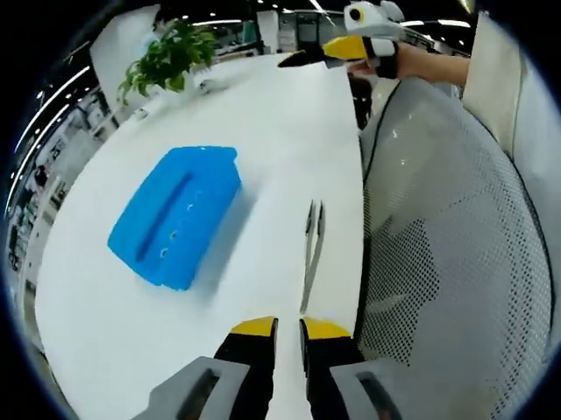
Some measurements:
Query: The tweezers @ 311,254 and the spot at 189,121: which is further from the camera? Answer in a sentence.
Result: The spot at 189,121 sits farther back.
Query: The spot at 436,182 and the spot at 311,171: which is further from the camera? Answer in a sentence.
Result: The spot at 311,171 sits farther back.
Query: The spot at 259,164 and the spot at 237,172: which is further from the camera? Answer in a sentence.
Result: The spot at 259,164 sits farther back.
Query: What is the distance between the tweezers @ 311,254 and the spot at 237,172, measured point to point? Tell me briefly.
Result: Roughly 5.2 in in a straight line.
